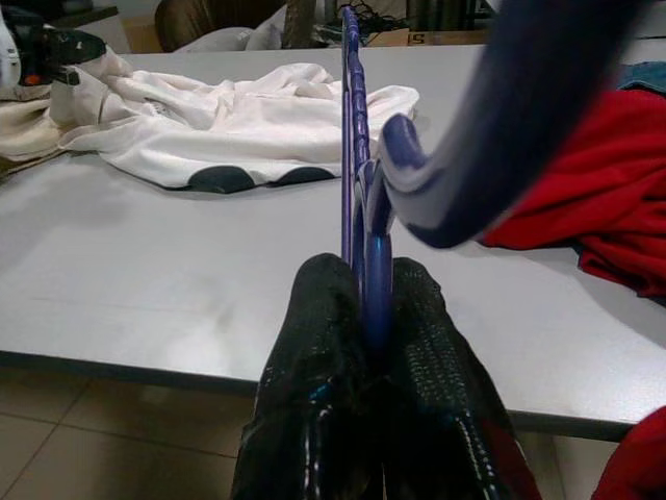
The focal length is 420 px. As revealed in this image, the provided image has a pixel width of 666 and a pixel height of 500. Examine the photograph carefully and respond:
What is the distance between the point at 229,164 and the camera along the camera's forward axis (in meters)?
0.38

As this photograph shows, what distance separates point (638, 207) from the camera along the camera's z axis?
26.1 centimetres

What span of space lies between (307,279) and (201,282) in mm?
218

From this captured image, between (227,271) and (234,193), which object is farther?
(234,193)

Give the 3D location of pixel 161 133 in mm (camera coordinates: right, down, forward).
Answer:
(-168, -110, 409)

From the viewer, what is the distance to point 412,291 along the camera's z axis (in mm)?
73

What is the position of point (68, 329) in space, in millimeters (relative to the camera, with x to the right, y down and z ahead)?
(-162, 51, 254)

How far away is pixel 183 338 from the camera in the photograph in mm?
245

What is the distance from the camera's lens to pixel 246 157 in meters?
0.39

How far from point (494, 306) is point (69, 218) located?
34.8 centimetres

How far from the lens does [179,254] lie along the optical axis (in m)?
0.30

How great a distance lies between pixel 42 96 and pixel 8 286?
29.0 cm

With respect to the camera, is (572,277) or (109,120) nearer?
(572,277)

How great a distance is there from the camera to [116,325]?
255 millimetres

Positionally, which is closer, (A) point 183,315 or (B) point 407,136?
(B) point 407,136

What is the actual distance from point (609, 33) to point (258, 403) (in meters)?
0.06

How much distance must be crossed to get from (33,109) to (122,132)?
0.425 feet

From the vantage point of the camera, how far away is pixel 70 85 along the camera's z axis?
16.21 inches

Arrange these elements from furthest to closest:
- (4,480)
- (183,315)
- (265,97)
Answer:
(4,480) > (265,97) > (183,315)

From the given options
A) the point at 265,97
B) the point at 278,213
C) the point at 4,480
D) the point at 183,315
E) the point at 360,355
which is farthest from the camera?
the point at 4,480

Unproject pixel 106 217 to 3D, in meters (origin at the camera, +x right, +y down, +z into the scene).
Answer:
(-0.194, -0.025, 0.356)

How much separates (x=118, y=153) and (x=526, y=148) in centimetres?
46.4

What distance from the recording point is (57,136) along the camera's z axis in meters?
0.48
